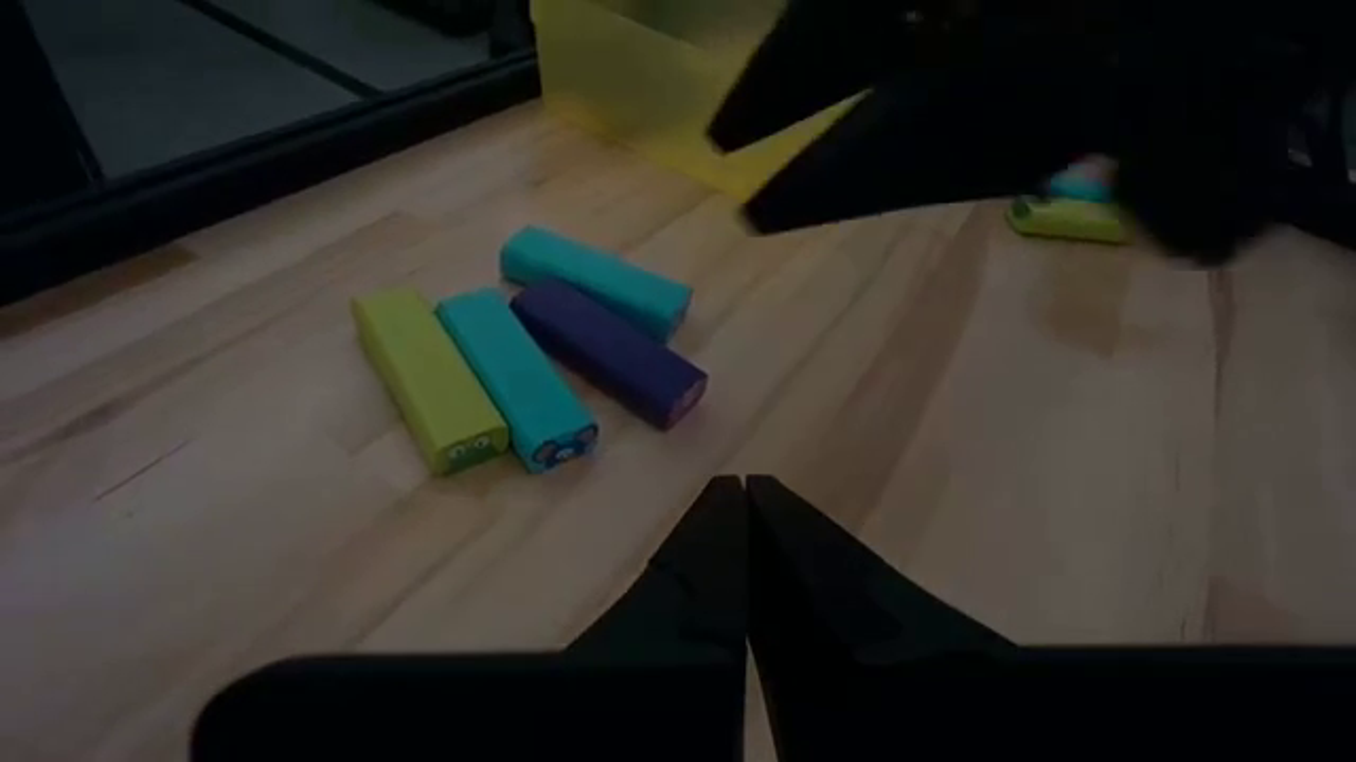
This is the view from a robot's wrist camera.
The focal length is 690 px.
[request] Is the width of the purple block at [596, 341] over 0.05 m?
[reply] no
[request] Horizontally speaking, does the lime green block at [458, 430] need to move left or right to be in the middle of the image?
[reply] right
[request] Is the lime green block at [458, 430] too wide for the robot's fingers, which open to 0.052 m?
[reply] no
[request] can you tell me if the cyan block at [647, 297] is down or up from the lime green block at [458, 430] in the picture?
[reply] up
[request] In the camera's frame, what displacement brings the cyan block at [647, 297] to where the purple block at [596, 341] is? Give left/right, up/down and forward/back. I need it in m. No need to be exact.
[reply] 0.02 m to the left / 0.02 m down / 0.02 m back
